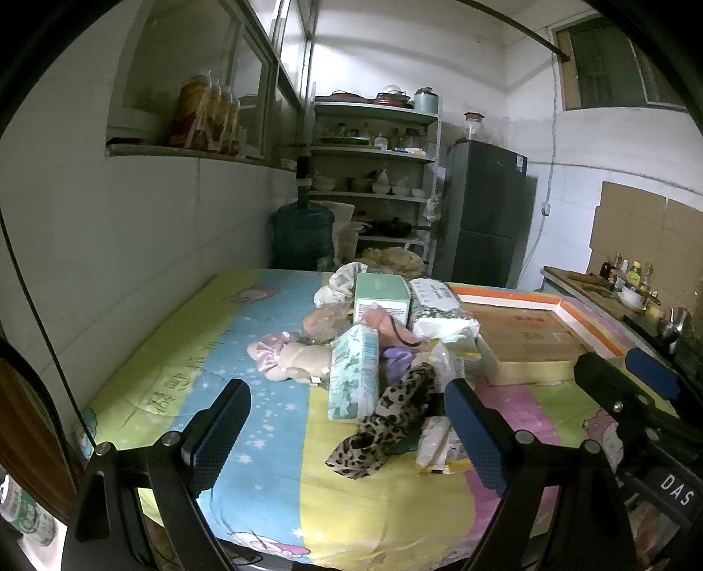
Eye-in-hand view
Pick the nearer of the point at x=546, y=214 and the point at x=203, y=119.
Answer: point at x=203, y=119
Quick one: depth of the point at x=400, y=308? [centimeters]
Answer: 31
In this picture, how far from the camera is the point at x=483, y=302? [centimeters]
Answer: 46
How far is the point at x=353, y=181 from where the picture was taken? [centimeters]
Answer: 198
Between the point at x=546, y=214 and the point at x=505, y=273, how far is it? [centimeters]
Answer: 66
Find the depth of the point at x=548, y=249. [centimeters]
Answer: 166
